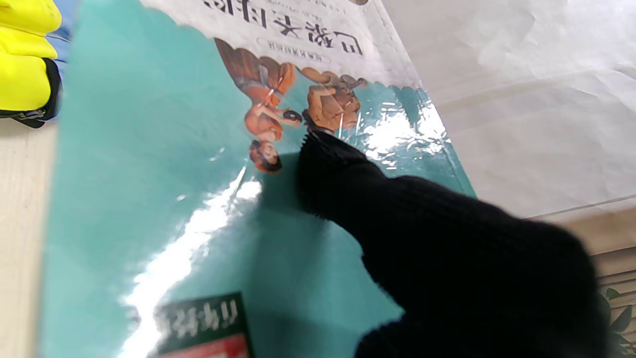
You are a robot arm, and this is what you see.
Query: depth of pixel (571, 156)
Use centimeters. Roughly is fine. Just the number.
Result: 46
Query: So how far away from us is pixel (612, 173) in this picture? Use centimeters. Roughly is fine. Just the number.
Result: 44
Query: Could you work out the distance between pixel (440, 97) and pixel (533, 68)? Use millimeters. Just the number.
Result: 176
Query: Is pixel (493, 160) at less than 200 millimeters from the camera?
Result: nope
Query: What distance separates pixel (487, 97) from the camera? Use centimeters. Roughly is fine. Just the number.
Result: 50
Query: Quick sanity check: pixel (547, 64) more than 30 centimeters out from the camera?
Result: yep
